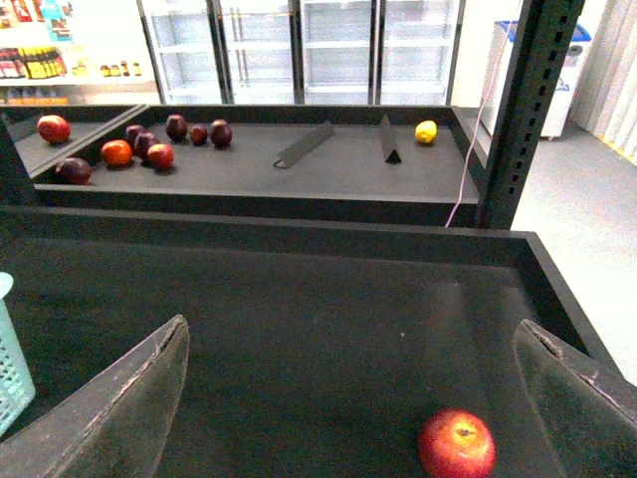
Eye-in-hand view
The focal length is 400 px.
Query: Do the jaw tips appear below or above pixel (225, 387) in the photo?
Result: Above
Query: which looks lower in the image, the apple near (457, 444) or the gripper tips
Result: The apple near (457, 444)
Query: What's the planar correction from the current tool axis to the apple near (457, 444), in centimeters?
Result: Right: 14 centimeters, down: 32 centimeters
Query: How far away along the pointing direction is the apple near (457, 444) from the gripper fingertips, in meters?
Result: 0.18 meters
